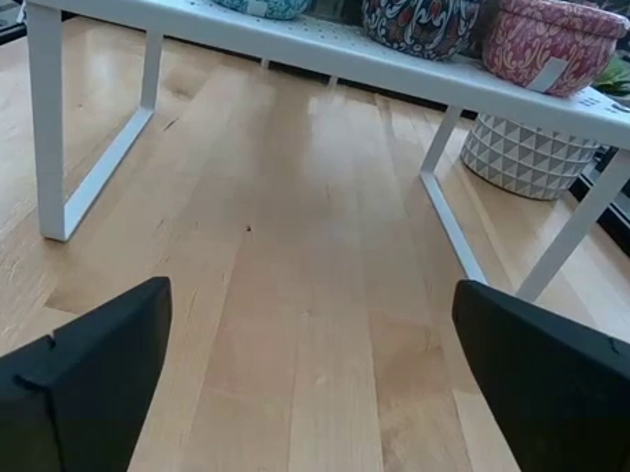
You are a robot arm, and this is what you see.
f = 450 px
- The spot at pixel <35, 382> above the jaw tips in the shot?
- No.
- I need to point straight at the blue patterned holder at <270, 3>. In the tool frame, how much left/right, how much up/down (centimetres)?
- Move the gripper 1.3 cm to the left and 8.0 cm up.
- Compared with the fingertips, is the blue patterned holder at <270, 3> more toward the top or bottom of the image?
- The blue patterned holder at <270, 3> is nearer the top of the image than the fingertips.
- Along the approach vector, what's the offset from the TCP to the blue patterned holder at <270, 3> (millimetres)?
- 139 mm.
